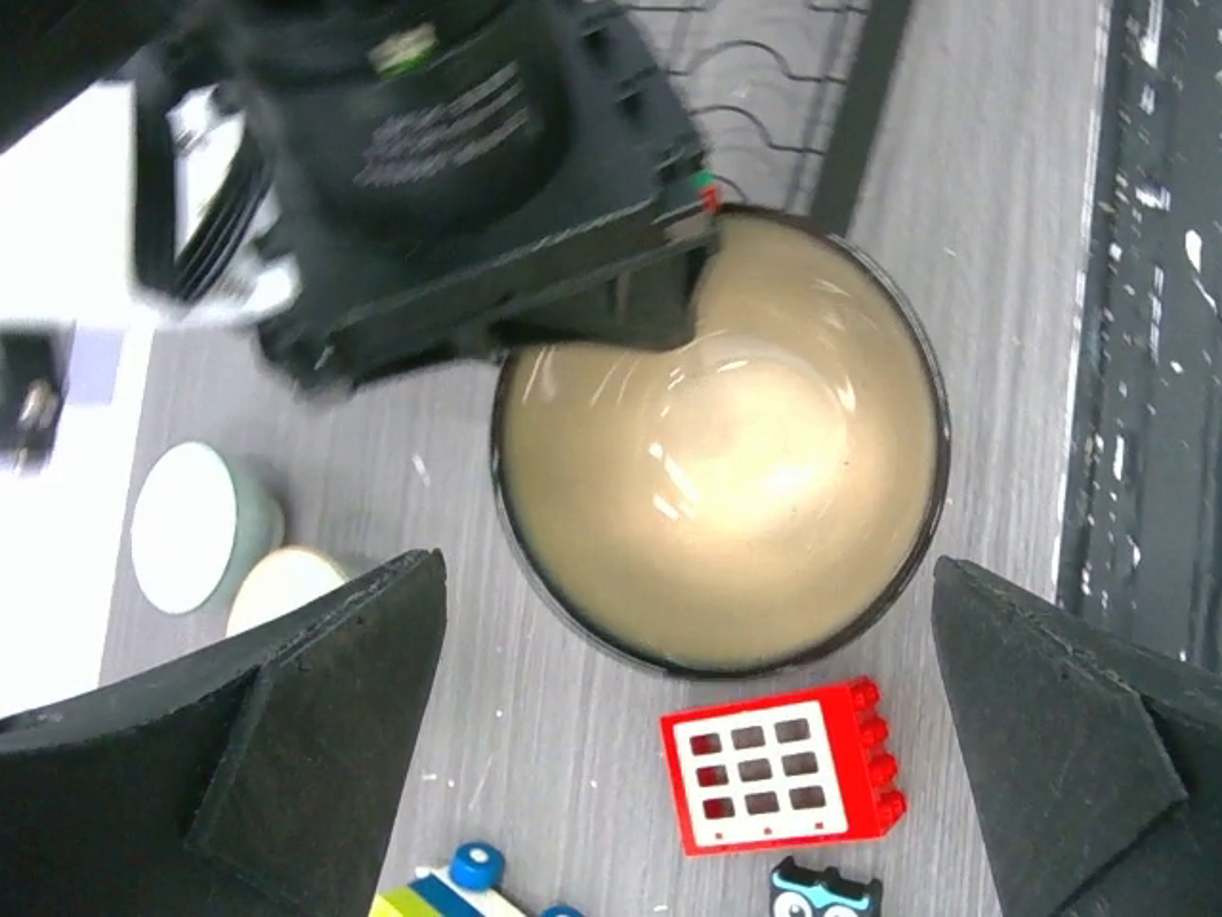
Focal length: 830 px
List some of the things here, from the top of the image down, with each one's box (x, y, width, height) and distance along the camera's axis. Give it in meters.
1. metal wire rack: [624, 0, 247, 214], 0.408 m
2. red toy brick: [661, 678, 246, 178], 0.355 m

